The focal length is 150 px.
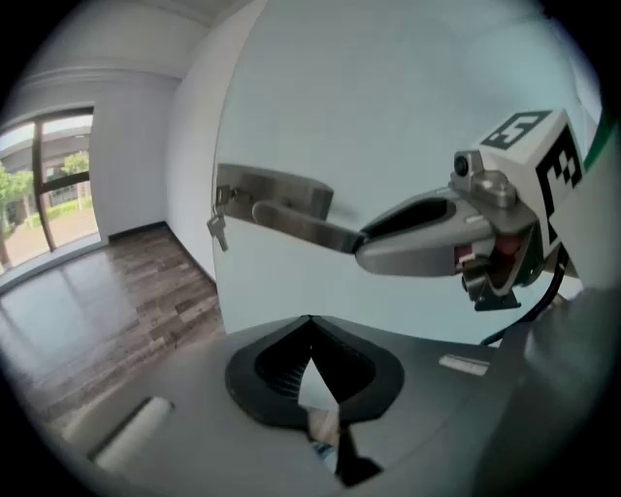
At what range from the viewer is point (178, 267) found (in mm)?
1134

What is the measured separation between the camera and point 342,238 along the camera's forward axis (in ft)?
0.388

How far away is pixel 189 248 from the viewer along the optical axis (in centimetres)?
125.7

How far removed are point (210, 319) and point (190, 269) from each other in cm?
61.4

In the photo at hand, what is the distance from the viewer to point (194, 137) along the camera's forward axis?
816 millimetres

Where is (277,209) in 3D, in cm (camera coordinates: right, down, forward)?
(-2.7, -3.0, 12.0)

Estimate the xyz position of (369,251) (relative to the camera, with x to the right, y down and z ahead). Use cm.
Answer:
(4.5, 0.6, 10.6)

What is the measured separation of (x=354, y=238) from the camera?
11.9 cm

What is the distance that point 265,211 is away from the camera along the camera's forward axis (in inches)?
4.79

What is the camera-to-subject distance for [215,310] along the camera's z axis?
3.020ft

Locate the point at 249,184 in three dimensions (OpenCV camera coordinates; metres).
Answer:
(-0.071, -0.070, 0.159)

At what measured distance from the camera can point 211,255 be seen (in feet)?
3.443

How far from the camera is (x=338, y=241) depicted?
0.118m
